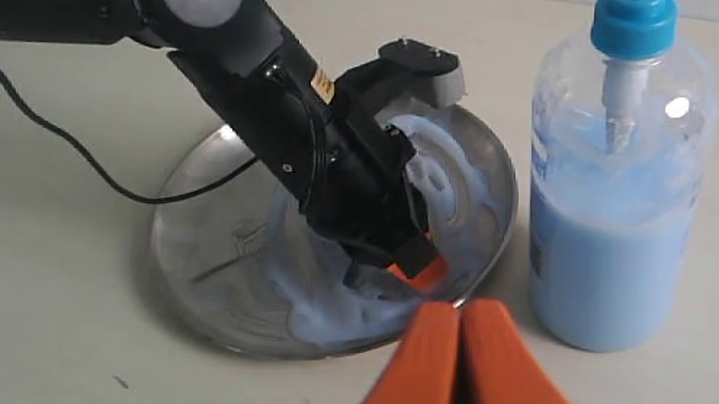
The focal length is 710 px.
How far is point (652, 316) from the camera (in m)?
0.409
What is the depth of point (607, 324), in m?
0.402
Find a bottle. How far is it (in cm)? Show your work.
Location: (625, 98)
Opposite edges: (532, 114), (716, 117)
Apparent size = sqrt((716 - 532)^2 + (117 - 114)^2) = 184 px
Physical size ≈ 8.5 cm
Depth = focal length * physical size / apparent size = 710 * 8.5 / 184 = 32.8 cm
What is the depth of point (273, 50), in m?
0.366
